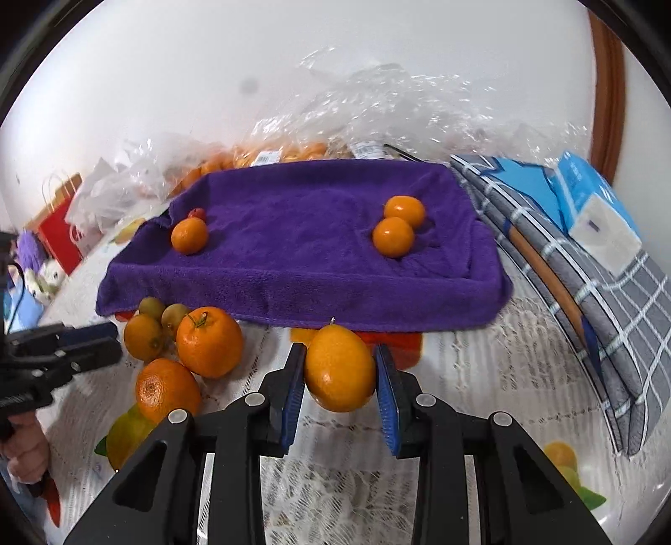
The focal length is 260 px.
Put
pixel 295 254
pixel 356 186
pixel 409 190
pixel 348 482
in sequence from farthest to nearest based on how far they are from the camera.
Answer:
1. pixel 356 186
2. pixel 409 190
3. pixel 295 254
4. pixel 348 482

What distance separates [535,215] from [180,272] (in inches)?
11.00

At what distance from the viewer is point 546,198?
21.2cm

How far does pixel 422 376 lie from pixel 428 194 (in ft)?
0.634

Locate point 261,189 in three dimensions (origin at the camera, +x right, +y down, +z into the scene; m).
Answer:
(-0.103, -0.124, 0.309)

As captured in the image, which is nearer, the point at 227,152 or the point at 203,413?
the point at 203,413

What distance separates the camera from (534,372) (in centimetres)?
12.1

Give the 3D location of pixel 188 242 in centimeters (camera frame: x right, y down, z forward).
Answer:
(-14.6, -4.1, 21.5)

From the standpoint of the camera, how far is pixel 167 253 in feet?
0.783

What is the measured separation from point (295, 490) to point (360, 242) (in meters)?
0.177

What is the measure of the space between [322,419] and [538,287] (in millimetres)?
183

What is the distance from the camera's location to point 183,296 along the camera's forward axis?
0.167m

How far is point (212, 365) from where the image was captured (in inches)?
4.93

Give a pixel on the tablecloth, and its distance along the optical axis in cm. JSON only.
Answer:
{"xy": [482, 368], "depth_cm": 13.1}

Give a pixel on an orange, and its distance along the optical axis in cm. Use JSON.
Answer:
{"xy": [339, 368], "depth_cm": 9.9}

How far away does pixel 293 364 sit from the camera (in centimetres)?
10.1

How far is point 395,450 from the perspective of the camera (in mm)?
67

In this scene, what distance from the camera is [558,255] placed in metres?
0.134

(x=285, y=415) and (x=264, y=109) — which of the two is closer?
(x=285, y=415)
